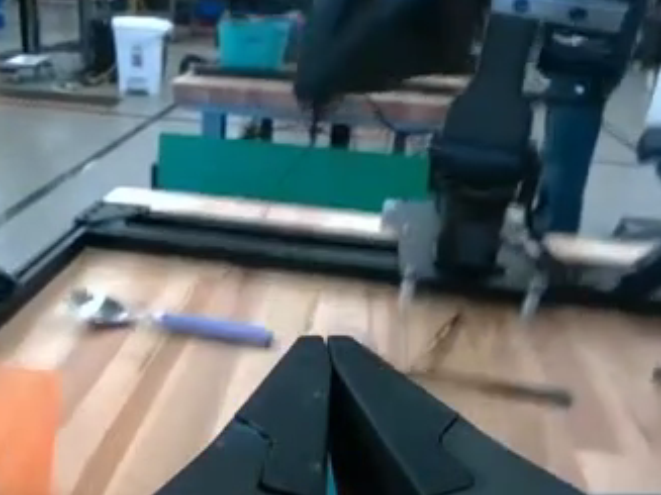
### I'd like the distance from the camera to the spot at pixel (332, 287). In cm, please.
60.2

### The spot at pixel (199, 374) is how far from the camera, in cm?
45.5

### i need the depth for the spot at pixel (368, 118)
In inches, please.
65.0

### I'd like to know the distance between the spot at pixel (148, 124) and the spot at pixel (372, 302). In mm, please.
4529

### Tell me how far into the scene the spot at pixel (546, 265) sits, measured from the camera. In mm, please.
620

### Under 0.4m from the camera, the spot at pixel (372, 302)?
No

